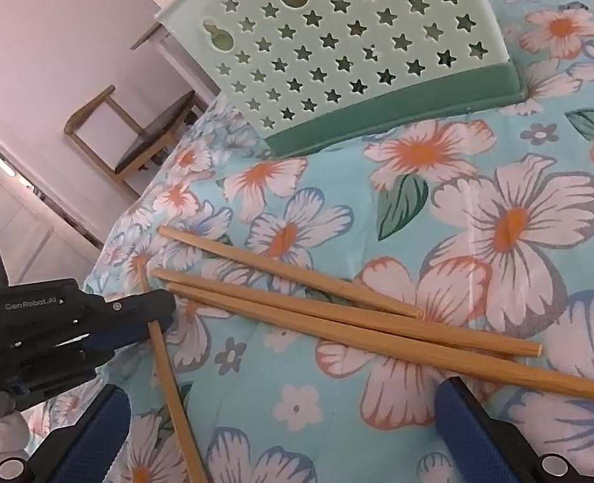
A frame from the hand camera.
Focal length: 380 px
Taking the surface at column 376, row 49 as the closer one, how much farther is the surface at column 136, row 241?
around 0.146 meters
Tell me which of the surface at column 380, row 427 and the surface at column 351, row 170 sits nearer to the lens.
the surface at column 380, row 427
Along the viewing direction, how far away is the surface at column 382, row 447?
around 0.099 meters
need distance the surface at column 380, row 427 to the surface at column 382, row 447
around 0.007 meters
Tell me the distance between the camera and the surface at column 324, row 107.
around 0.233 meters
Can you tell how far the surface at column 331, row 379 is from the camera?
around 0.127 meters
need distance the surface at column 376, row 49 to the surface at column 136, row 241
around 0.264 meters
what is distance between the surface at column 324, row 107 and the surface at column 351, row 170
around 0.058 meters
